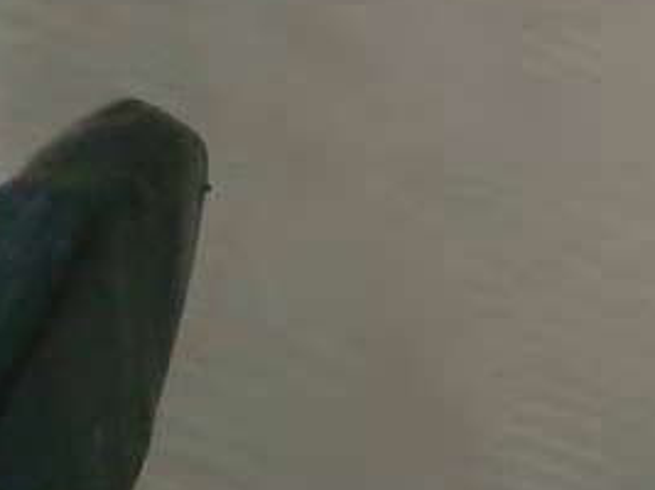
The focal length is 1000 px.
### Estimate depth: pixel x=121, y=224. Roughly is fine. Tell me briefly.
The z-distance from the camera to pixel x=121, y=224 is 8cm.

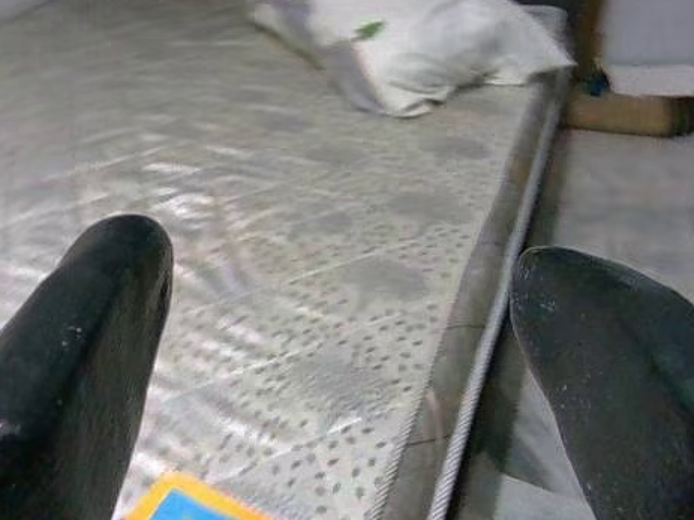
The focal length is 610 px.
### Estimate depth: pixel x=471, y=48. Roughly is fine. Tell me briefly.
The z-distance from the camera to pixel x=471, y=48 is 98cm.

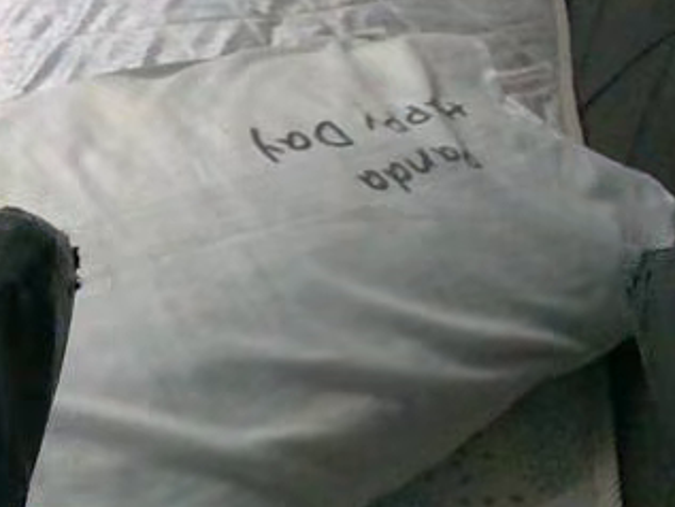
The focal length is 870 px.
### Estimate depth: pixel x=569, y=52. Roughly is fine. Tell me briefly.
The z-distance from the camera to pixel x=569, y=52 is 101cm.

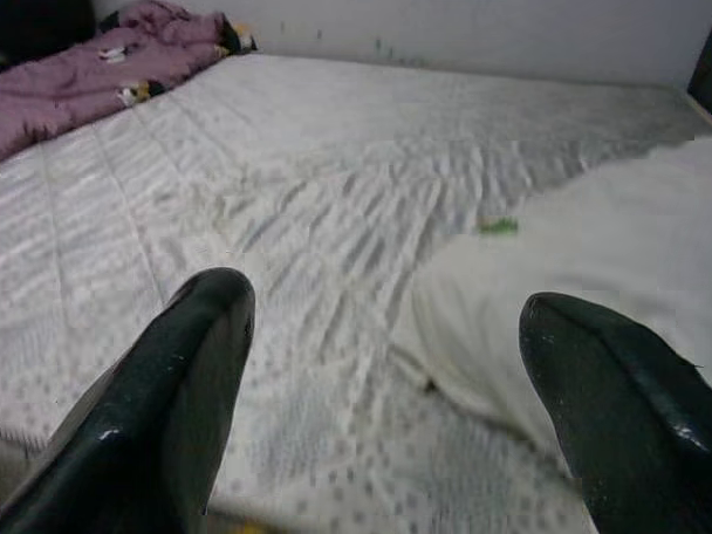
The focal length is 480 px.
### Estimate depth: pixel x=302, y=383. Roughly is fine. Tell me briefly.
The z-distance from the camera to pixel x=302, y=383 is 45cm.

